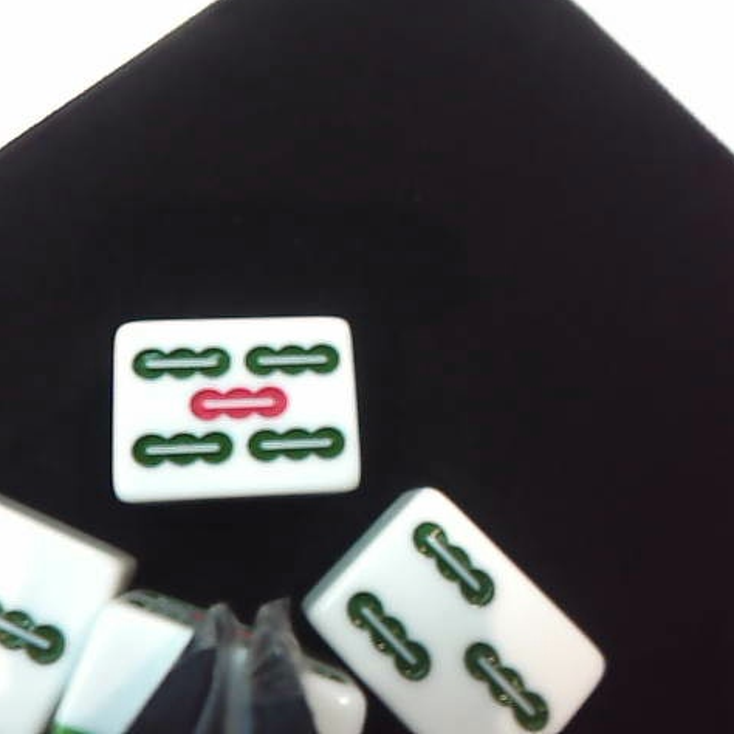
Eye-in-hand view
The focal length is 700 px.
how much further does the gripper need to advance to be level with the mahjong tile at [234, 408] That'd be 4 centimetres.
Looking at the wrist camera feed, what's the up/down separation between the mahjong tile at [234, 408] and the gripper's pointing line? Should be 1 centimetre up.
